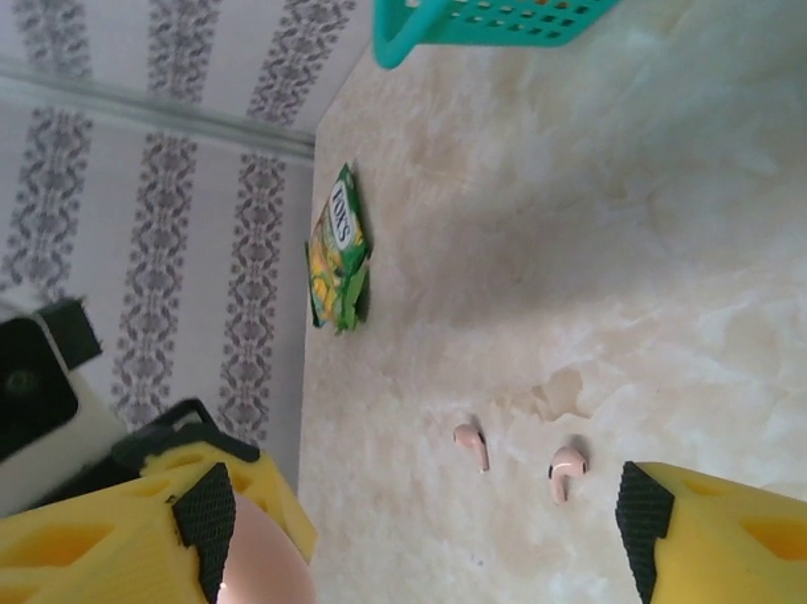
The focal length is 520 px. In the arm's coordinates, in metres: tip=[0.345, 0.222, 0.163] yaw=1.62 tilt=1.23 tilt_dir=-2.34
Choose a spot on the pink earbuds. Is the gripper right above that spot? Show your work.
Pink earbuds: at (567, 473)
Where the gripper would land: right of the image
Gap right in the image ≈ -0.121 m
Gap up in the image ≈ -0.003 m
Image right, in the arm's axes = (cos(yaw), sin(yaw)) = (cos(1.62), sin(1.62)) = (-0.049, 0.999)
Image up, in the arm's axes = (-sin(yaw), cos(yaw)) = (-0.999, -0.049)
Move = gap right · image right + gap up · image up = -0.121 · (-0.049, 0.999) + (-0.003) · (-0.999, -0.049) = (0.009, -0.121) m
Target = tip + move = (0.345, 0.222) + (0.009, -0.121) = (0.354, 0.101) m
Distance to move = √(0.009² + (-0.121)²) = 0.121 m
Lined up (within 0.02 m)? 0.121 ≥ 0.02, so no
